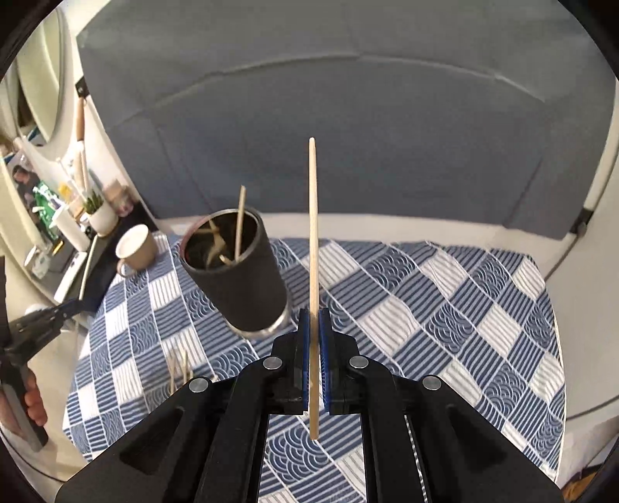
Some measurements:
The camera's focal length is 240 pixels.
Can you tell if the spot at pixel (122, 194) is more than 38 centimeters away from the camera?
a: No b: Yes
b
camera to the checked table located at (444, 309) distance pls
a: 6 centimeters b: 18 centimeters c: 33 centimeters d: 10 centimeters
c
Please tell me the depth of the spot at pixel (322, 243) as seen from the camera.
a: 10 centimeters b: 21 centimeters c: 45 centimeters
c
